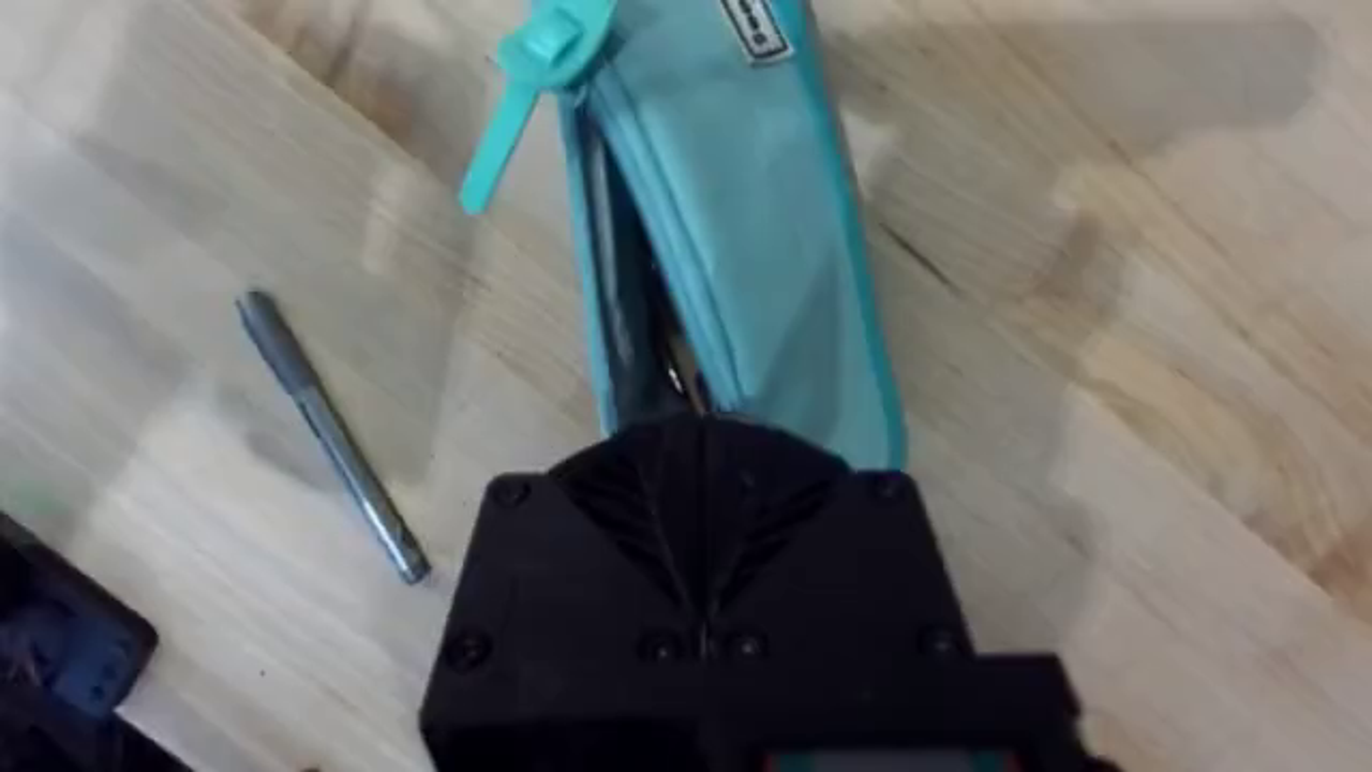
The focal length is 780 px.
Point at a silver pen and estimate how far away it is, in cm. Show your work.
Location: (279, 346)
Edge pixels: (246, 293), (417, 580)
Size in the image = sqrt((417 - 246)**2 + (580 - 293)**2) = 334 px
Real size ~ 14.1 cm
Distance from the camera = focal length * real size / size in the image = 780 * 14.1 / 334 = 32.9 cm
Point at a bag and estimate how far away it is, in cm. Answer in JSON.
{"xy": [717, 226], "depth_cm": 19.7}
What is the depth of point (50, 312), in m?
0.351
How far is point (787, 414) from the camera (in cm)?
21.5
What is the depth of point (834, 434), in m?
0.224
